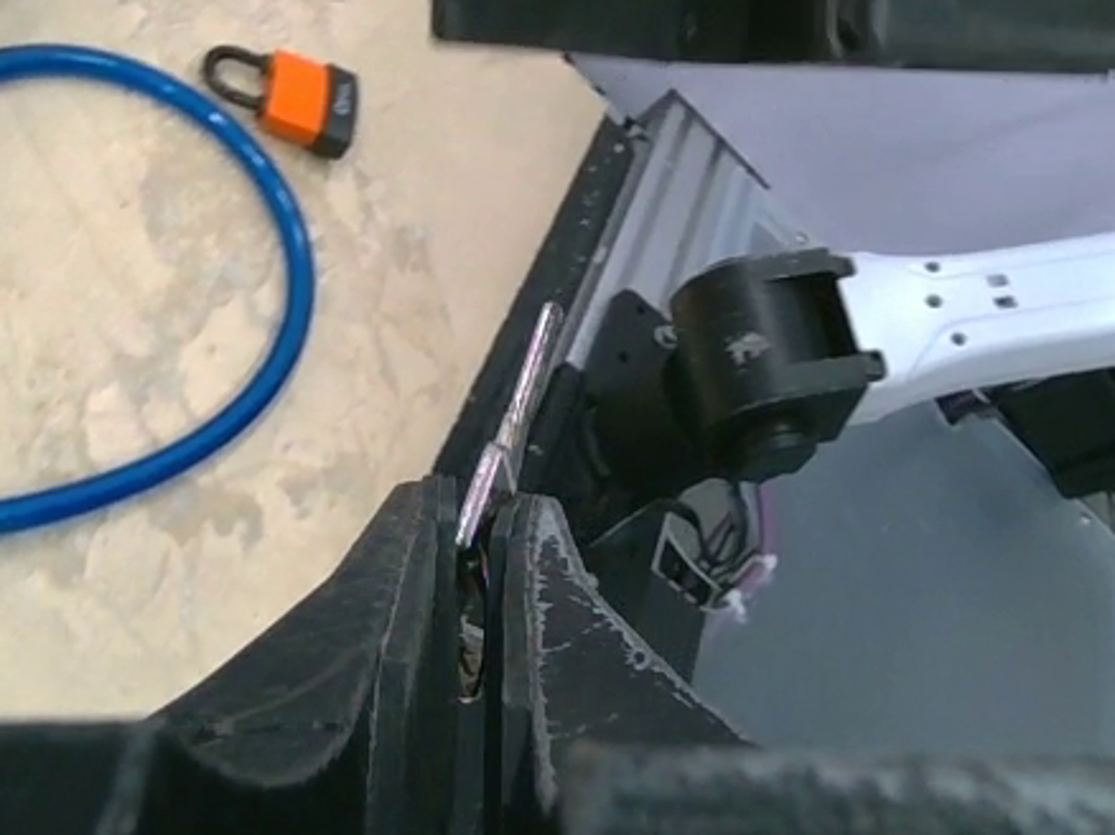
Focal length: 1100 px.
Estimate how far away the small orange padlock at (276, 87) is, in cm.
49.3
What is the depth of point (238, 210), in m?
0.480
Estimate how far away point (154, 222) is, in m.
0.448
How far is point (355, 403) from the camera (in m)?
0.475
